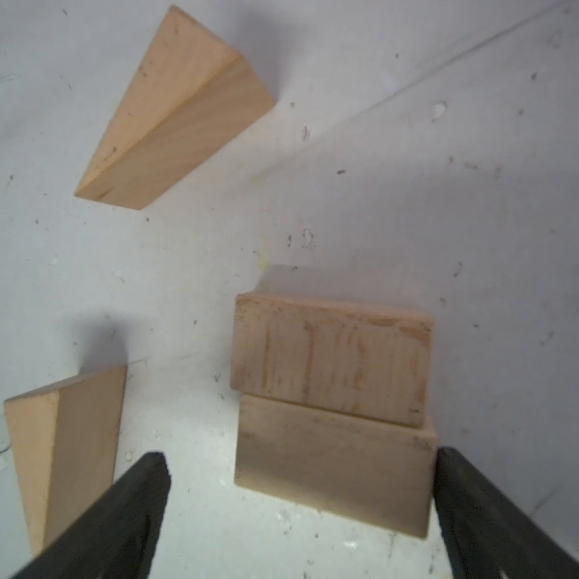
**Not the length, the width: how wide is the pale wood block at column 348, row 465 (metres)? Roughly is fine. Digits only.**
0.03

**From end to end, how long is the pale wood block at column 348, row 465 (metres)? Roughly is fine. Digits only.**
0.06

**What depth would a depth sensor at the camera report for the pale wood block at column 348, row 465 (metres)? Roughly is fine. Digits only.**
0.10

